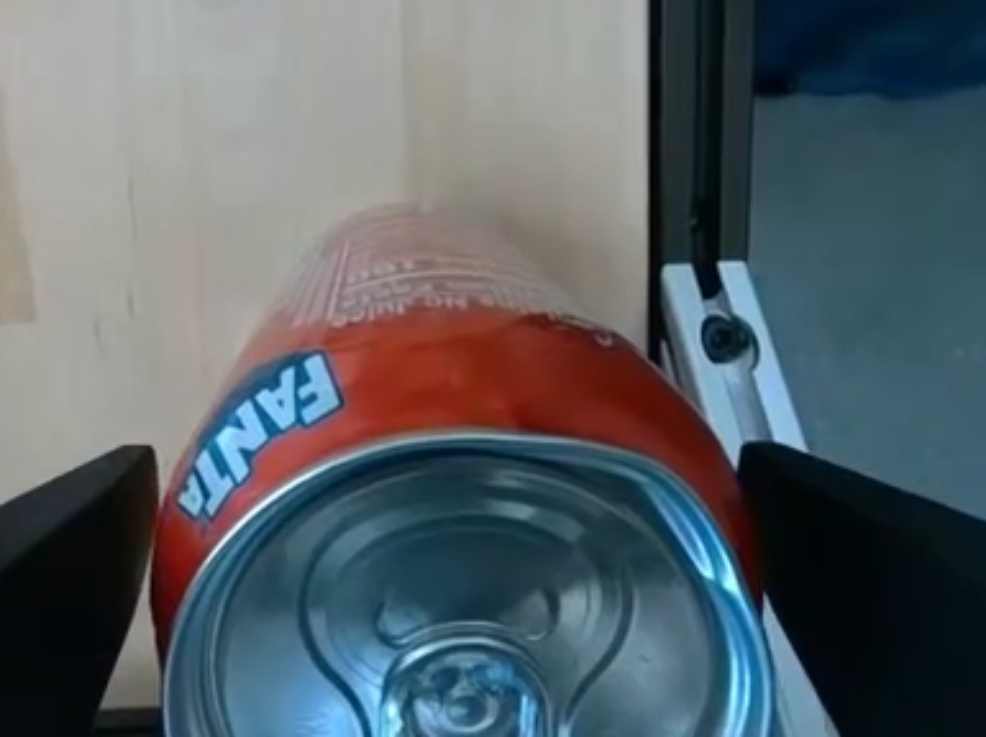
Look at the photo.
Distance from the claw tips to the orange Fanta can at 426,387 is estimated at 4.1cm.
